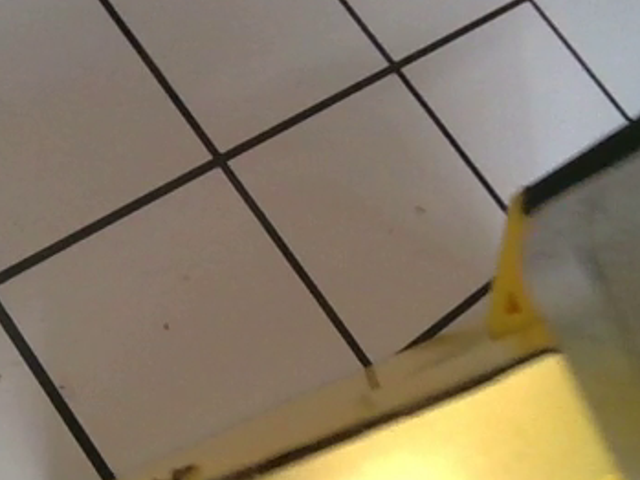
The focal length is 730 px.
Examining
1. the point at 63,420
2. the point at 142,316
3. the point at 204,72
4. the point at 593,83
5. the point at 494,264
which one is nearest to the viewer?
the point at 63,420

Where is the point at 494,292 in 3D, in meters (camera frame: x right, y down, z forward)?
(0.038, 0.012, 0.166)

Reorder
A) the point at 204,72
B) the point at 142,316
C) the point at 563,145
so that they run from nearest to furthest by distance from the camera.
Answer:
the point at 142,316 → the point at 204,72 → the point at 563,145

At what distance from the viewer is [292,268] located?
0.273 m

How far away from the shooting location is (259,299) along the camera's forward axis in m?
0.262

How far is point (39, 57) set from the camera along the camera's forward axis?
264 mm

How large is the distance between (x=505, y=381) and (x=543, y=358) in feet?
0.034

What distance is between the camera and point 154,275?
0.250 metres

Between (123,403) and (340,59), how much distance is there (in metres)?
0.176

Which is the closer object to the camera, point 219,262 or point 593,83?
point 219,262

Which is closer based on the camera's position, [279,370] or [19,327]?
[19,327]

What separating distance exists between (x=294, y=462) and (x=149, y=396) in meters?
0.139

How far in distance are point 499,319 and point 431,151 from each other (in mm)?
167

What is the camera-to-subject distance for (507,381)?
0.419 ft

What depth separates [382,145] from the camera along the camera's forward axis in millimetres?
312

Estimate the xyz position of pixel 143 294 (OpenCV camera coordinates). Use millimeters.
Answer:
(-61, 19, 246)

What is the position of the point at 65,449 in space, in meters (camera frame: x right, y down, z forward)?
(-0.079, 0.066, 0.216)

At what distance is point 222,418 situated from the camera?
24.0 cm

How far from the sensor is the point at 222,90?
291 millimetres

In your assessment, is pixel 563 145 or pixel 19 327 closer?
pixel 19 327

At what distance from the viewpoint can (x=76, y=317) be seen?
0.233m

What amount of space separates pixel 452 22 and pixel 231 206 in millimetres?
155
